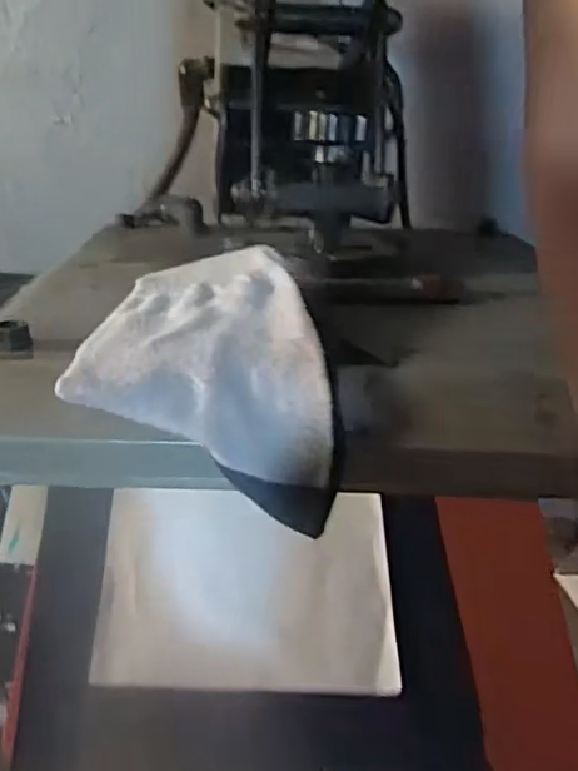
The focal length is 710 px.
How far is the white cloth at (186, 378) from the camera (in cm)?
30.8
